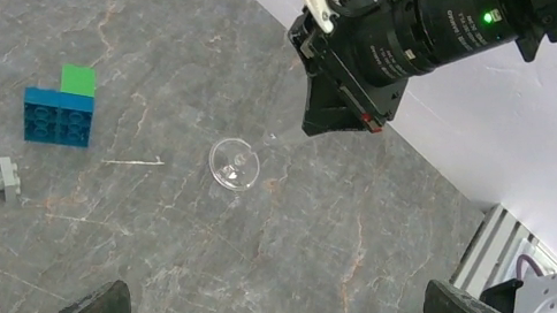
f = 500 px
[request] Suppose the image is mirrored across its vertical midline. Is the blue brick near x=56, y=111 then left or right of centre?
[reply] Right
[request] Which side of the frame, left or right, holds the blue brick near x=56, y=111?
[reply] Left
